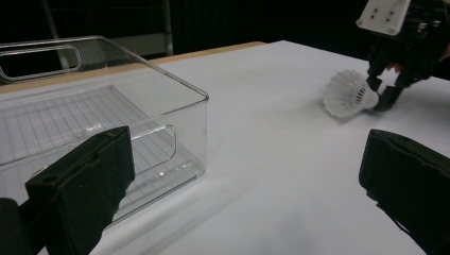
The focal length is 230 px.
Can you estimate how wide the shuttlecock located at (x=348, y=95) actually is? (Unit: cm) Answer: around 6.6 cm
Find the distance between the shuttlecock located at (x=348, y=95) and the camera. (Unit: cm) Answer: around 33.0 cm
